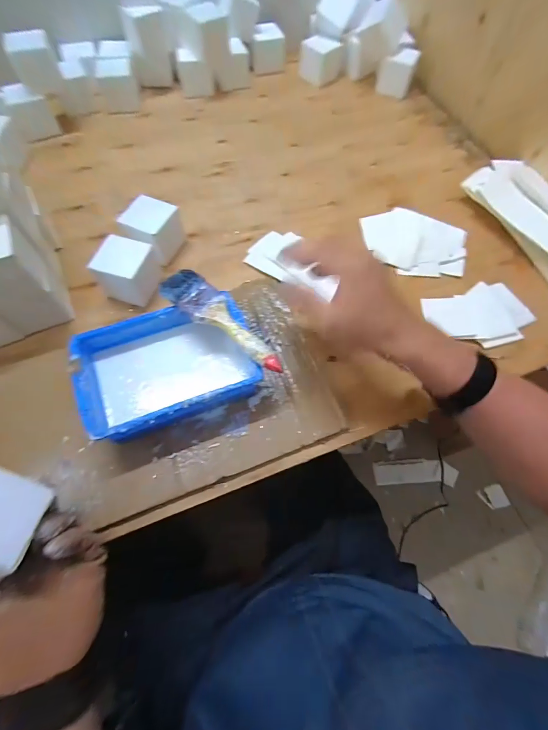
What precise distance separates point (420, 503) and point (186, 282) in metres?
1.091

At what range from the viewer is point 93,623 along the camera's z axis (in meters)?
0.309

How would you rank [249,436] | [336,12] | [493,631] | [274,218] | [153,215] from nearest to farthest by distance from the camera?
[249,436] → [153,215] → [274,218] → [336,12] → [493,631]

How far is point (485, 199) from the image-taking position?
1.881ft

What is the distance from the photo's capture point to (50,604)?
0.978 feet

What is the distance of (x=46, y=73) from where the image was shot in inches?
24.05

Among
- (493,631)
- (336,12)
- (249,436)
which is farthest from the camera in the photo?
(493,631)

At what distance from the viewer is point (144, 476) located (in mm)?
403

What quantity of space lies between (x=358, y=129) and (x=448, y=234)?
35.9cm

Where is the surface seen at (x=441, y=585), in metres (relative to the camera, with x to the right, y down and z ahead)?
(0.527, 0.694, 1.072)

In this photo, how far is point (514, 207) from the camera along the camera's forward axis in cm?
57.0

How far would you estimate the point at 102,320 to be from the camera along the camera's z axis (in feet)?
1.641

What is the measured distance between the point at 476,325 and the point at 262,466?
378 mm

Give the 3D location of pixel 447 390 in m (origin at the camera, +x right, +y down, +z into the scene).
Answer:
(0.174, 0.025, 0.343)

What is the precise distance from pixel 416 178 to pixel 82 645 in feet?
2.726

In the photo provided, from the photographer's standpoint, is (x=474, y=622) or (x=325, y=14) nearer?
(x=325, y=14)

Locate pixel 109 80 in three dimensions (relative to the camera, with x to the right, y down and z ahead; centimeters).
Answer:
(-32.4, -56.2, 67.3)

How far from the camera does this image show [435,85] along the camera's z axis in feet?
2.479

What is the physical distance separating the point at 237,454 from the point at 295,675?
212 millimetres

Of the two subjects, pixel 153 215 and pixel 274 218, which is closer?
pixel 153 215

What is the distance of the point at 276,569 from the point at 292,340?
0.355m

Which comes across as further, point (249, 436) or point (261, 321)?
point (261, 321)

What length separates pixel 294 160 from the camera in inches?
26.95
